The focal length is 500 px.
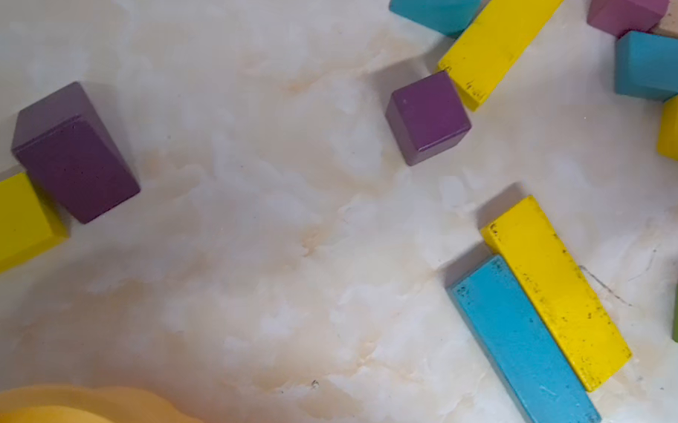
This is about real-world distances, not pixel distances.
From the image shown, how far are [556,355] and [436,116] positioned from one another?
0.12 m

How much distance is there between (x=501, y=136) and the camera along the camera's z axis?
0.842 feet

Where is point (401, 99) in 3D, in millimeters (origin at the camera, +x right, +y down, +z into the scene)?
(30, -48, 228)

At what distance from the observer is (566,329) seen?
23.0 centimetres

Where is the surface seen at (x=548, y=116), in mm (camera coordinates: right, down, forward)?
(115, -48, 259)

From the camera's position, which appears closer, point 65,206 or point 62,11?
point 65,206

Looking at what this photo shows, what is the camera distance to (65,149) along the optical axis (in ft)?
0.74

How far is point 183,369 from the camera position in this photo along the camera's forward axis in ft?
0.78

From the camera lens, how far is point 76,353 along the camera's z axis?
0.778ft

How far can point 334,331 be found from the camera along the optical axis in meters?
0.24

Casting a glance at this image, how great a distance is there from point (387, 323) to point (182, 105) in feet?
0.46

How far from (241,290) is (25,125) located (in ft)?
0.37

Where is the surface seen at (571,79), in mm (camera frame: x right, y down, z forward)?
(130, -69, 262)

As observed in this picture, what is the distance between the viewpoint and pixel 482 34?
0.25m

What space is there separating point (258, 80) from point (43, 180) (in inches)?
3.96

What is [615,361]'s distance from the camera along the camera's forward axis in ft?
0.75

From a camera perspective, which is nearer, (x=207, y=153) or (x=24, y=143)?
(x=24, y=143)

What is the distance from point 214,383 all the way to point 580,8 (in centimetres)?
26.7

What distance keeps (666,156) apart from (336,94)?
186 mm

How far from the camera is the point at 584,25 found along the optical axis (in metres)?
0.27
